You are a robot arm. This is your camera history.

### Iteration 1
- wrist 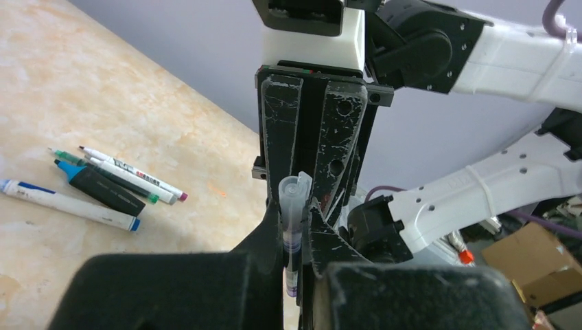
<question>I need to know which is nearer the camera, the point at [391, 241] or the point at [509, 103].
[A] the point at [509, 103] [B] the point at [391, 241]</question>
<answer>[B] the point at [391, 241]</answer>
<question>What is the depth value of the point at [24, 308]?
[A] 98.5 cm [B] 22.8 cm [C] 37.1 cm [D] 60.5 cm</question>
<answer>[B] 22.8 cm</answer>

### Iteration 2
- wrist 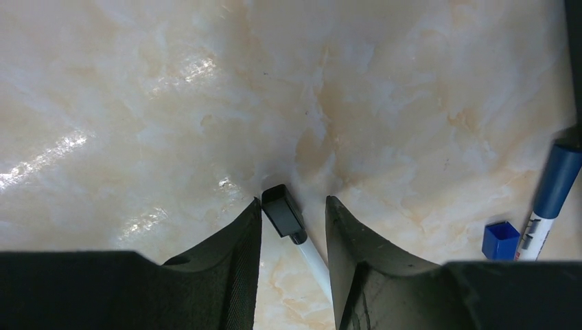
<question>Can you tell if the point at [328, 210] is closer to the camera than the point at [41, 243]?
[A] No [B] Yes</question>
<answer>[B] Yes</answer>
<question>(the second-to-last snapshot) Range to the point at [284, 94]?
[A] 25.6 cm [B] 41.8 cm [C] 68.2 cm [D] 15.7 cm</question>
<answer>[D] 15.7 cm</answer>
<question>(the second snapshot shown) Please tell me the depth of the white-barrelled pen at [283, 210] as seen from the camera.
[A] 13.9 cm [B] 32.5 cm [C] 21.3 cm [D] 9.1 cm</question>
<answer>[A] 13.9 cm</answer>
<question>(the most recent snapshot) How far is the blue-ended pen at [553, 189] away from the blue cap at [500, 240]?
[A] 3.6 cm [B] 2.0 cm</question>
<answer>[A] 3.6 cm</answer>
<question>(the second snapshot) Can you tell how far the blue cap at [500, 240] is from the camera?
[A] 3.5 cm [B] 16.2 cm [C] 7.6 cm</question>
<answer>[B] 16.2 cm</answer>
